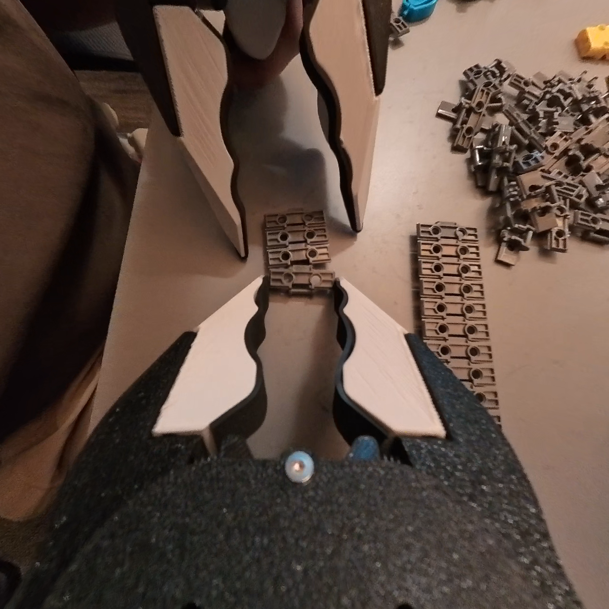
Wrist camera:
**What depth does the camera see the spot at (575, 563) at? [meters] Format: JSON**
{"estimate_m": 0.126}

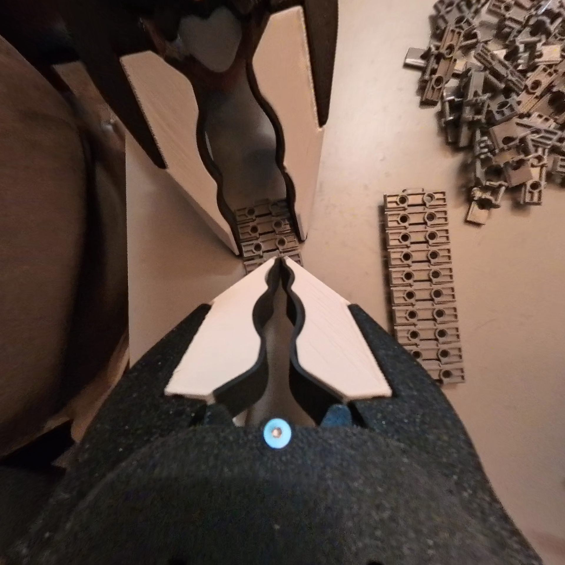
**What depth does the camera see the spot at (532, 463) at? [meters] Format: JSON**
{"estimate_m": 0.142}

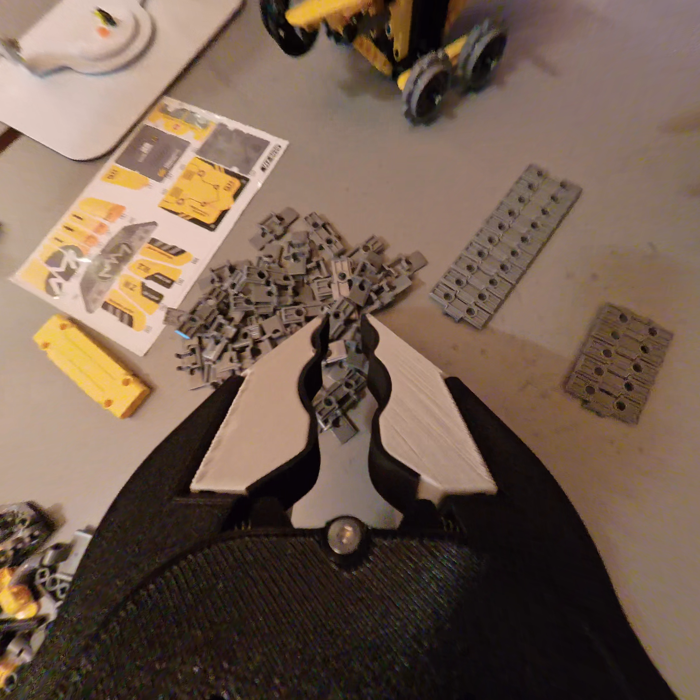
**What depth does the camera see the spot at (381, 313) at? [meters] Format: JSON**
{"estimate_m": 0.190}

